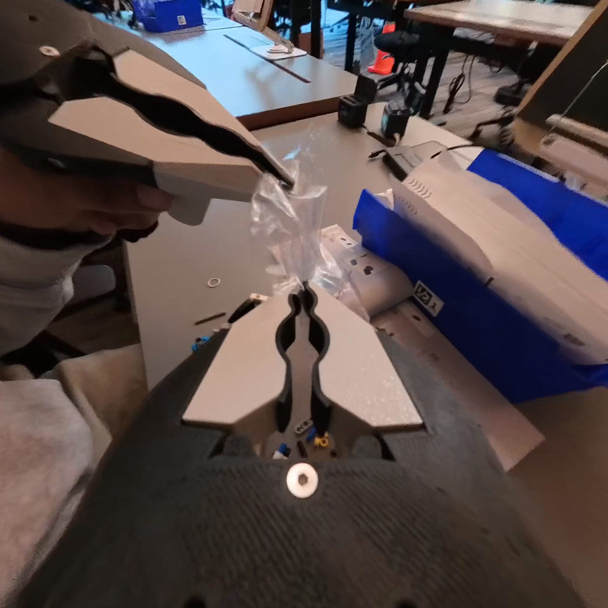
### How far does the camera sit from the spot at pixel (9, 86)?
3.9 inches

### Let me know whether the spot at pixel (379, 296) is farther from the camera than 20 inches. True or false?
false

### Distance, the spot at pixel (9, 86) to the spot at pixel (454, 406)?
7.6 inches

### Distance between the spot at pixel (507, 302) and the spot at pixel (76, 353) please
35.5 inches

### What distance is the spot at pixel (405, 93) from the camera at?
103.8 inches

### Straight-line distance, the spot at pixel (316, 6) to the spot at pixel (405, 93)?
76.5 inches

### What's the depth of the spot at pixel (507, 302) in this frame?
8.4 inches

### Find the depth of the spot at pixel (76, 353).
26.3 inches

